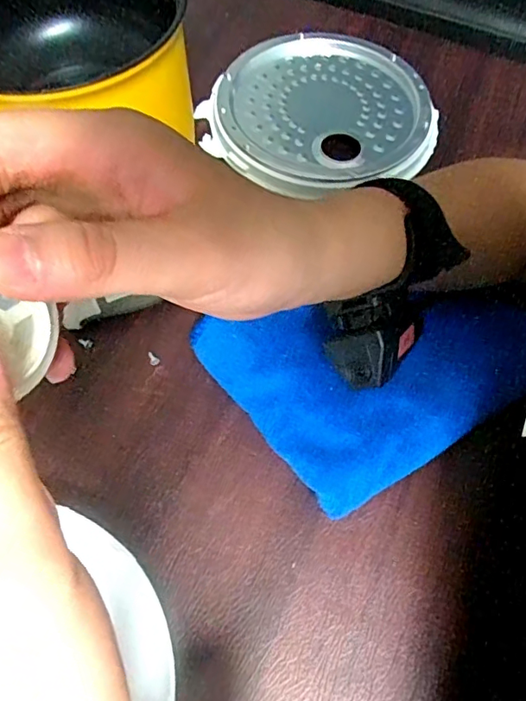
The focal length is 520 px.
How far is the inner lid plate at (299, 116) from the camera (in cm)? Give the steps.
Edge pixels: (193, 115), (438, 115)
Actual span ≈ 21.9 cm
Apparent span = 438 - 193 = 245 px
Distance = focal length * actual span / apparent span = 520 * 21.9 / 245 = 46.5 cm
